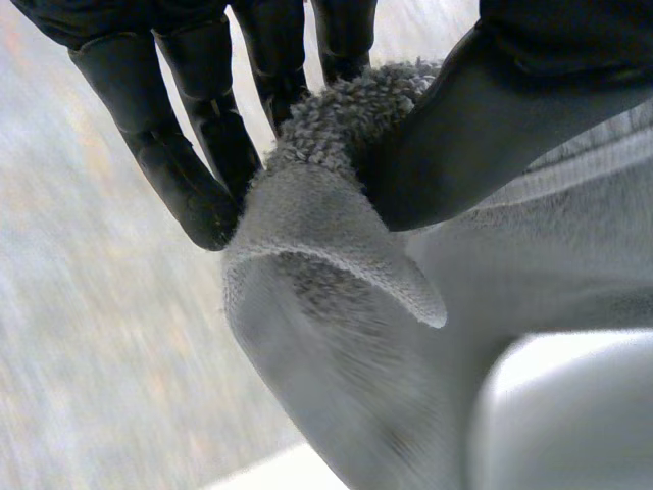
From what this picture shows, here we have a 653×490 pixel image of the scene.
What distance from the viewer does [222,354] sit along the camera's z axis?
0.51 m

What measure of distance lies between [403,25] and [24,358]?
66.3cm

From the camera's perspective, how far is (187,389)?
0.50m

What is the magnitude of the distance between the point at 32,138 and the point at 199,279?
0.25 metres

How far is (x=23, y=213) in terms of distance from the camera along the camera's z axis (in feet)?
1.48

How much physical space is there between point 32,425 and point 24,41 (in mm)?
434

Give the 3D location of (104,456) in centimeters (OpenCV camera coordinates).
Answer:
(-26.5, 24.8, 47.2)

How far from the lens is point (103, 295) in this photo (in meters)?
0.48

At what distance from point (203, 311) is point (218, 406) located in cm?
12.3

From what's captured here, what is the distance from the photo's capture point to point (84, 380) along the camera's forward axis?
18.43 inches

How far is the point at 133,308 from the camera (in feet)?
1.59

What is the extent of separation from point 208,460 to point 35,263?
31.6 centimetres

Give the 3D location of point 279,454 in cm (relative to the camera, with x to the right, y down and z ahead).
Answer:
(-6.4, 27.3, 52.7)

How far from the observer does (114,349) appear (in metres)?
0.48

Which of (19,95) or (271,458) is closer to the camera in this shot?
(19,95)

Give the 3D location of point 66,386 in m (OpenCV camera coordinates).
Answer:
(-0.304, 0.161, 0.463)

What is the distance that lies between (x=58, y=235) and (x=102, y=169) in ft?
0.30

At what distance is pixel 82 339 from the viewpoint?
469 millimetres

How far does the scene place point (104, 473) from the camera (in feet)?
1.55
